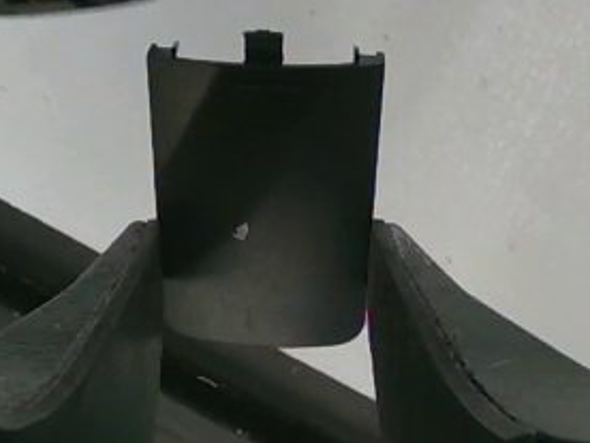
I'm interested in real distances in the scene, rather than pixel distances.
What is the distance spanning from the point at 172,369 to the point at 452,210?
0.139m

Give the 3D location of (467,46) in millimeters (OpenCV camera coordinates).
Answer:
(64, -65, 307)

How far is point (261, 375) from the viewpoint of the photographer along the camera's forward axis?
364 millimetres

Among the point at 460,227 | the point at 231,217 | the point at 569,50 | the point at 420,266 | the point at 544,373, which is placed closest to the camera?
the point at 544,373

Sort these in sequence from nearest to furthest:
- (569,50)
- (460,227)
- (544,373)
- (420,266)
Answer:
(544,373) < (420,266) < (569,50) < (460,227)

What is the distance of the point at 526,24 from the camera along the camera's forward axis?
0.302 m

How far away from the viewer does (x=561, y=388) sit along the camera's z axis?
0.078m

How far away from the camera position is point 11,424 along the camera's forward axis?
2.50 inches

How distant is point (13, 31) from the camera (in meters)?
0.324

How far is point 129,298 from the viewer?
0.353 feet

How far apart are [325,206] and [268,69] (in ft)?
0.088

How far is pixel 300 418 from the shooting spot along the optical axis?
36.7 centimetres

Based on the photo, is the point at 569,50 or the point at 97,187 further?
the point at 97,187

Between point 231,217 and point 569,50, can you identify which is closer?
point 231,217

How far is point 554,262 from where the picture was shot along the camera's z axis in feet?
1.076

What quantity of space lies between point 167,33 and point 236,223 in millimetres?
190

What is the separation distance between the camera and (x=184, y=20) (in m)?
0.315

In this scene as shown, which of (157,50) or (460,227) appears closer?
(157,50)

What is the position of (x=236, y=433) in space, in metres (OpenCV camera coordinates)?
(-0.025, 0.090, 0.366)

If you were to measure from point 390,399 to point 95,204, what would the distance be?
249 mm

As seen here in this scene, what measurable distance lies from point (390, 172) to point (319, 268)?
0.179m

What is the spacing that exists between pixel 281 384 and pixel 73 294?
0.264 metres

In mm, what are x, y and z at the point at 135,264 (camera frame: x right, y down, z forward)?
(-23, 6, 119)
